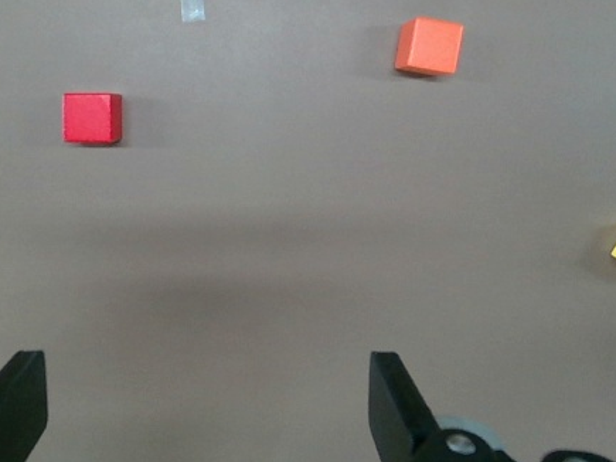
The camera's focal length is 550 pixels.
Please estimate the fingertips' distance from the red block located at (92, 115). -> It's 420 mm.
